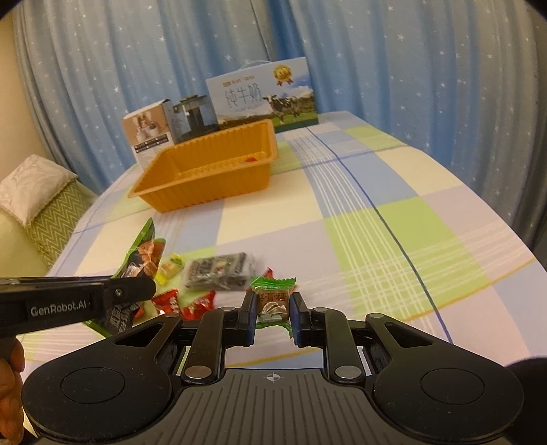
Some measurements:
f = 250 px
How far off is the surface at 438,152 from whoever took this picture, in m? -> 0.823 m
Which is the closer of the two, the surface at 432,126 or the surface at 262,145? -> the surface at 262,145
Give an estimate of the distance between the surface at 432,126 and the surface at 401,185. I need it in m. -> 0.641 m
In this image, which is closer: the surface at 259,280 or the surface at 401,185? -> the surface at 259,280
The surface at 99,254 or the surface at 185,289, which one's closer? -> the surface at 185,289
how far is the surface at 259,280 from the surface at 438,152 in real life
I need it in m. -> 1.011 m
